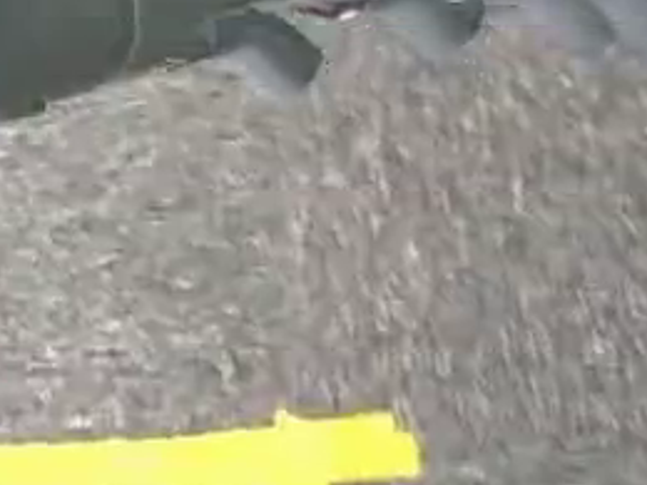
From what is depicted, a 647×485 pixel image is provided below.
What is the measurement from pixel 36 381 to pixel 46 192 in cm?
12.4

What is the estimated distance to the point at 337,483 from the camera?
1.877 feet

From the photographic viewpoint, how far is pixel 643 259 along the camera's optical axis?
0.48 metres

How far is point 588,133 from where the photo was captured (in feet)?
1.65

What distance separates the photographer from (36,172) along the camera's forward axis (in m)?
0.74

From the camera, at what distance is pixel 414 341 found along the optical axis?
21.99 inches

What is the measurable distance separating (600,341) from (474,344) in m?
0.07

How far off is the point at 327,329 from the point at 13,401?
26.4cm

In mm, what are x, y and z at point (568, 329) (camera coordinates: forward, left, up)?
(506, -119, -42)

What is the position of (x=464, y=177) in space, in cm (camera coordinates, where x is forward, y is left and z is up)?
(54.5, -7.3, 3.3)

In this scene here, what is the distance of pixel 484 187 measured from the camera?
537mm

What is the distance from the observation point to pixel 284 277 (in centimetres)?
61.3

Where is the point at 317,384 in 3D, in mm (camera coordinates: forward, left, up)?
(595, 1, -78)

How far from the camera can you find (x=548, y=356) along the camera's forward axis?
51.2cm

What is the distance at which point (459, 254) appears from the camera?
545 mm
